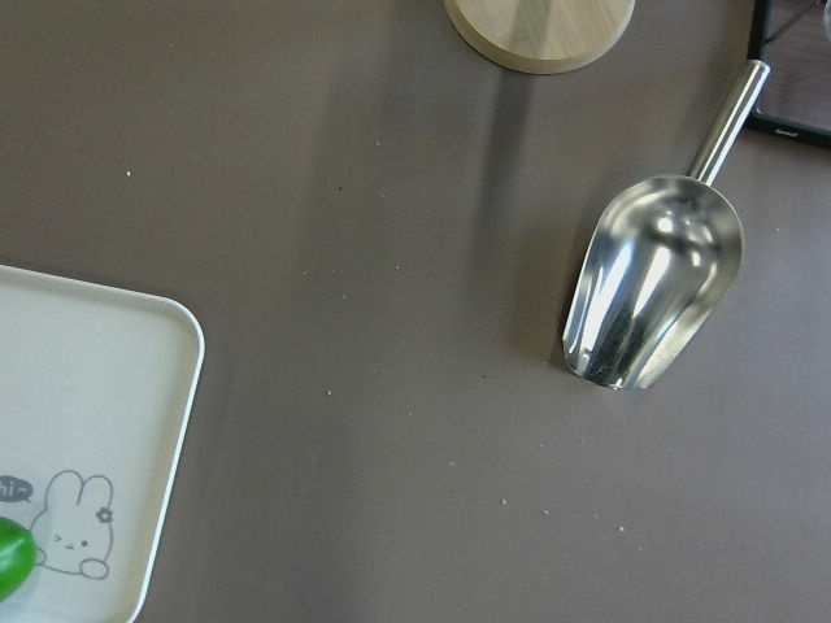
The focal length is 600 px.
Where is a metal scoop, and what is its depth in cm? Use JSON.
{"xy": [662, 262], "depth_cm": 40.2}
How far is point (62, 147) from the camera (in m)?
0.425
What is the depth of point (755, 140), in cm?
44.9
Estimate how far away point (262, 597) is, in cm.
38.5
